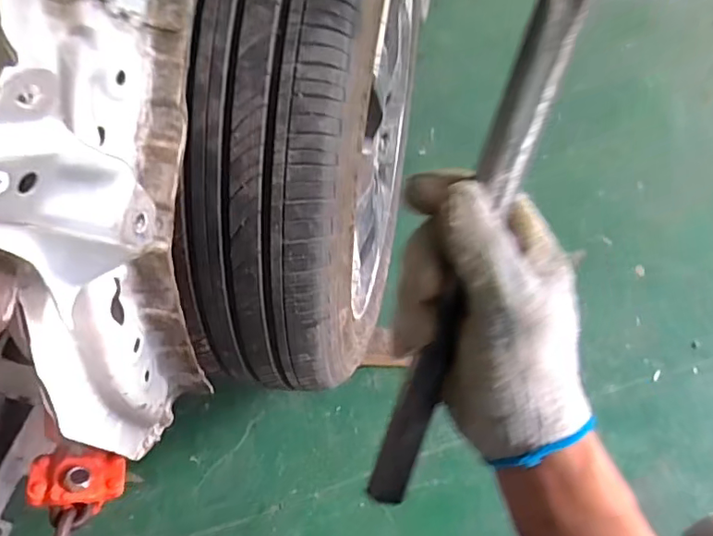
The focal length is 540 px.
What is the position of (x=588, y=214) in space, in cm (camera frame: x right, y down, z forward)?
(45.4, -10.2, 103.6)

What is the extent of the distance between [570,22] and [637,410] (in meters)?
0.760

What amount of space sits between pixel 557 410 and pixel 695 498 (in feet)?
2.360

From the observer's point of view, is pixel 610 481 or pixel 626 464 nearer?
pixel 610 481

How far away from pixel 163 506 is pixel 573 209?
0.885 m

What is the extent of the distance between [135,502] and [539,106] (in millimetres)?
802

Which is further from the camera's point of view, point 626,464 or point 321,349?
point 626,464

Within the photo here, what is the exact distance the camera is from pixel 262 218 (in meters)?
0.437

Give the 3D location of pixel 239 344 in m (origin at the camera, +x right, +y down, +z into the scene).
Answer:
(-0.111, 0.074, 0.527)

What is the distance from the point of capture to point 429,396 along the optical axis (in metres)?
0.290

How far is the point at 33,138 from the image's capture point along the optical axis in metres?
0.200

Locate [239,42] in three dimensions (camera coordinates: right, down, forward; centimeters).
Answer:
(-8.4, -16.4, 40.6)

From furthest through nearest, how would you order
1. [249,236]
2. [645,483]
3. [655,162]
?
[655,162], [645,483], [249,236]

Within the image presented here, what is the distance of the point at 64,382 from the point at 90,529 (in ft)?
2.015

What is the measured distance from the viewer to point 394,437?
1.003ft

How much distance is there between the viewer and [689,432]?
80.0 cm

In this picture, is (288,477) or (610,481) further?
(288,477)

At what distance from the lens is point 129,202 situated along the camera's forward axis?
0.793 ft

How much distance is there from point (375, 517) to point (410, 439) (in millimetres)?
533

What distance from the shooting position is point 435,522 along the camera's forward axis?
29.54 inches

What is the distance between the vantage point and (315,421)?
0.855m

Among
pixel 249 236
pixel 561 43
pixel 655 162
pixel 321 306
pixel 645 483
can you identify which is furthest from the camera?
pixel 655 162

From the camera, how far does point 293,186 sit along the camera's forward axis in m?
0.426
